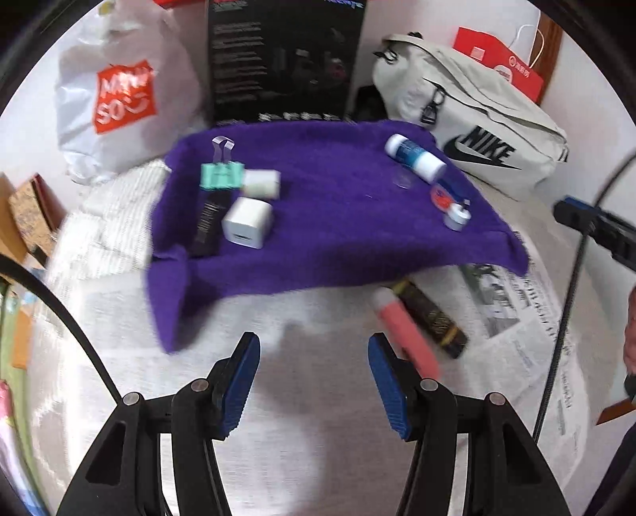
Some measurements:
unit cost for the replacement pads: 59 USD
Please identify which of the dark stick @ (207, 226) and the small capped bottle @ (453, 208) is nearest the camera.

the dark stick

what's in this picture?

Two black grippers with blue pads reach toward a table holding a purple cloth, a white charger, a binder clip, and a few small tubes and bottles.

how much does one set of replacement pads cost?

59 USD

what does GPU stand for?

graphics processing unit

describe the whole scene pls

A purple cloth lies across a table with a white charger, a teal binder clip and small bottles on it, while a pink tube and a dark patterned packet sit just in front. Behind it are a white plastic bag with a red label, a black box and a white Nike bag. Black gripper jaws with blue pads come in from the bottom of the frame.

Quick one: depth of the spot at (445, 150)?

11.8 inches

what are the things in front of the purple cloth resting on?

They're on a surface covered with sheets of newspaper.

